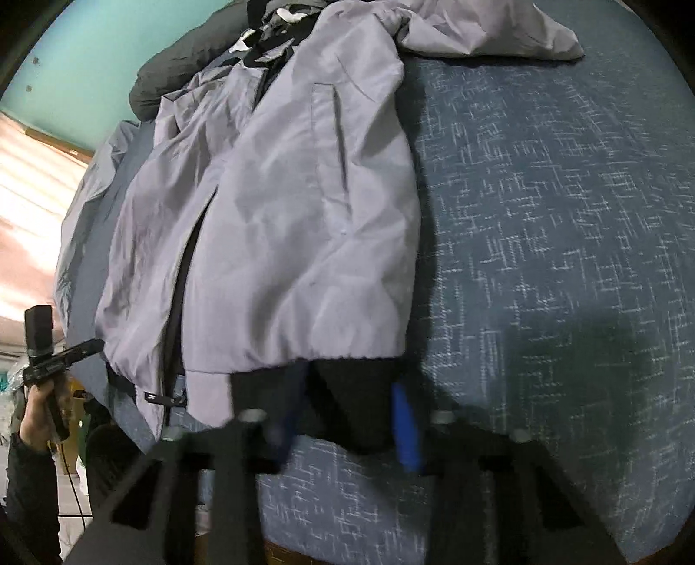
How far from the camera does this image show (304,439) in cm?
13.2

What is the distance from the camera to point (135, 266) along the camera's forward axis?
27.1cm

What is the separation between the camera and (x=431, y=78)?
15.1cm

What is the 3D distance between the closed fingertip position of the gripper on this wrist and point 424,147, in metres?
0.139

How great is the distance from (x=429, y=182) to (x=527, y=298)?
0.081m

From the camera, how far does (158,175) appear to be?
0.840ft

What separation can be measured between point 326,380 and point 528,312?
93 mm

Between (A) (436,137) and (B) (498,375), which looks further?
(A) (436,137)

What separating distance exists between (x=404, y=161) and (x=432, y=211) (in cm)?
3.1

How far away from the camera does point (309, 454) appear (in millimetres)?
129

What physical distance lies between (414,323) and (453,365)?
27mm

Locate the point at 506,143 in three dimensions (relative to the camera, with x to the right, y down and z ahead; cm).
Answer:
(9.5, -9.2, 11.6)

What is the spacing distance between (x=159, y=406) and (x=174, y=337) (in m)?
0.074

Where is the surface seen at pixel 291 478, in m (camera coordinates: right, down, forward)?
(-0.032, 0.104, 0.130)

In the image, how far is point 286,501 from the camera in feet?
0.416

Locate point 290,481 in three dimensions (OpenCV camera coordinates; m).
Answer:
(-0.032, 0.106, 0.129)

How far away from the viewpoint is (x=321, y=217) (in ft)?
0.471

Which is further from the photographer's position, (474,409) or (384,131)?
(384,131)

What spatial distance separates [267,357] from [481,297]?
106 millimetres

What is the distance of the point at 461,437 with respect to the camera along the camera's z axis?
0.208 ft

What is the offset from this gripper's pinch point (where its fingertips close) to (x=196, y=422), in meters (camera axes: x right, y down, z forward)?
(-0.116, 0.058, 0.040)

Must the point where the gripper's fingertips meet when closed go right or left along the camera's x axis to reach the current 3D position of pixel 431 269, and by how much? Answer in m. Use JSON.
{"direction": "right", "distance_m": 0.040}

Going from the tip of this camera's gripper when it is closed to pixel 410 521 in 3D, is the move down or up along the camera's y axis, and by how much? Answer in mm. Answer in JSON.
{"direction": "down", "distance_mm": 73}

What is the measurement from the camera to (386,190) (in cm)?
11.9

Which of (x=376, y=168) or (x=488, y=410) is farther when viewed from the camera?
(x=376, y=168)
